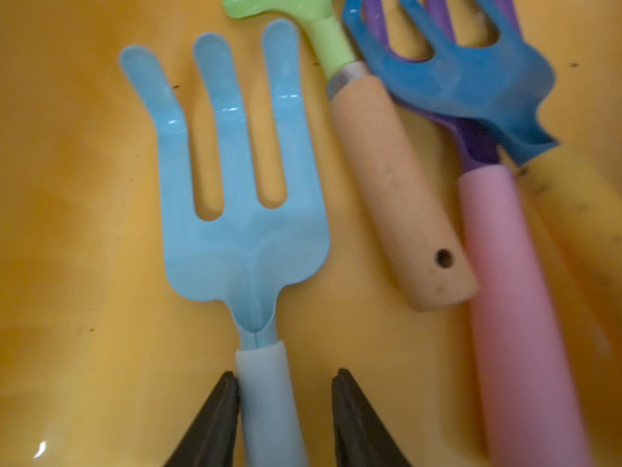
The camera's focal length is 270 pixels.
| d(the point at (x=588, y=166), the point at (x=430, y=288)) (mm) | 60 |
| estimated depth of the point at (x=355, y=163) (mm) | 103 |
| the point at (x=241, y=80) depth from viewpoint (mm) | 123 |
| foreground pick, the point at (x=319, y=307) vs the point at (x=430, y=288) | point at (x=430, y=288) |
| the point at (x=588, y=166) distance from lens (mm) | 92 |
